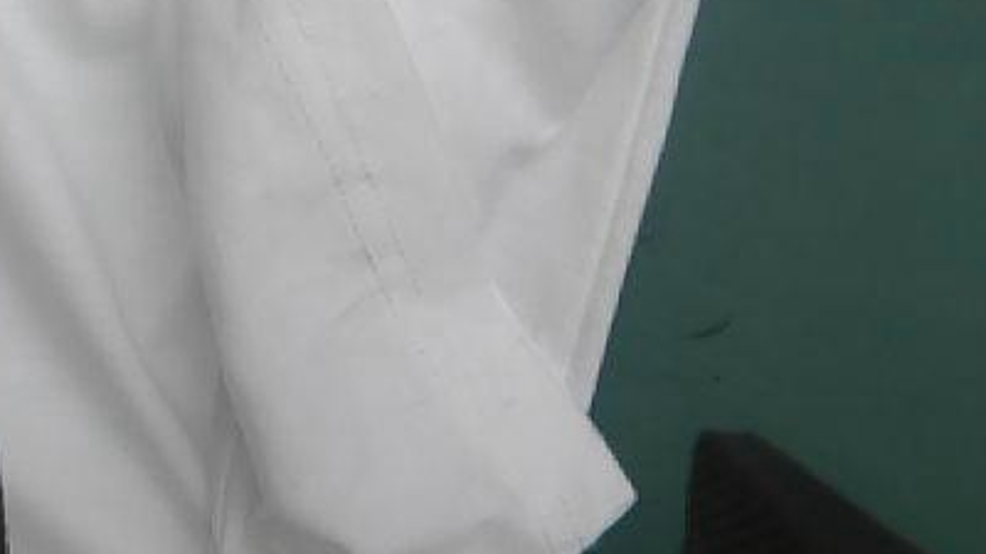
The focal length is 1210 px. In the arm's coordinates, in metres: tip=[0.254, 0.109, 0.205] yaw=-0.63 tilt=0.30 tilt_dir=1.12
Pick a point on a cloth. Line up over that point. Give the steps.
Cloth: pixel (131, 72)
Going straight down, the gripper lands at: (357, 350)
Gap right in the picture ≈ -0.047 m
Gap up in the picture ≈ 0.049 m
Picture right, in the arm's axes = (cos(yaw), sin(yaw)) = (cos(-0.63), sin(-0.63)) = (0.808, -0.589)
Picture up, in the arm's axes = (-sin(yaw), cos(yaw)) = (0.589, 0.808)
Move = gap right · picture right + gap up · picture up = -0.047 · (0.808, -0.589) + 0.049 · (0.589, 0.808) = (-0.009, 0.067) m
Goal = tip + move = (0.254, 0.109) + (-0.009, 0.067) = (0.245, 0.176) m
Length of the move = √((-0.009)² + 0.067²) = 0.068 m
Already lined up (within 0.02 m)? 0.068 ≥ 0.02, so no
